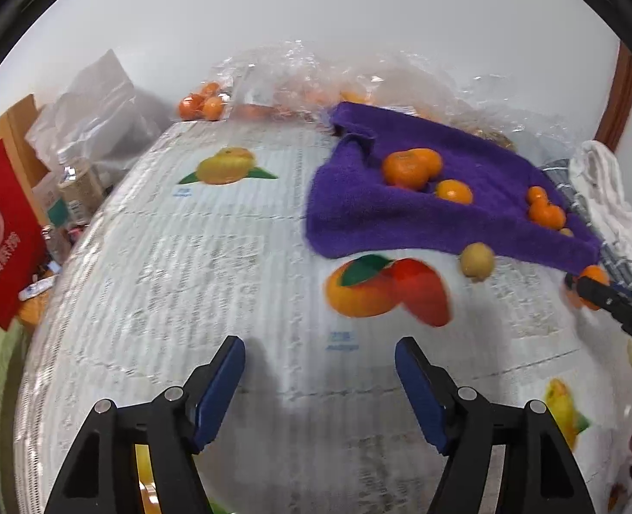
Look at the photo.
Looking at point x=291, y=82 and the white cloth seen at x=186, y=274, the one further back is point x=291, y=82.
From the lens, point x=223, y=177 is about 8 inches away.
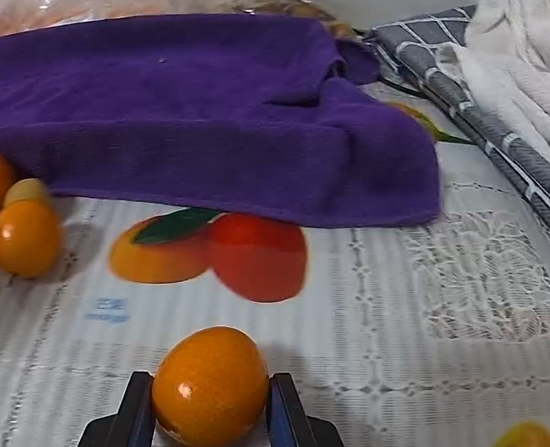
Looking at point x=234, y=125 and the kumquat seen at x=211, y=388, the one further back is point x=234, y=125.
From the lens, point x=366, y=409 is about 5 inches away.
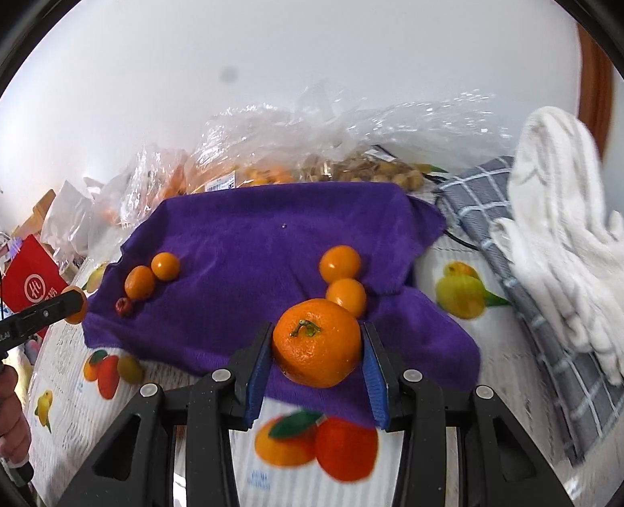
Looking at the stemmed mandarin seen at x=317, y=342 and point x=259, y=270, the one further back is point x=259, y=270.
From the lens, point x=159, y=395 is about 2 inches away.
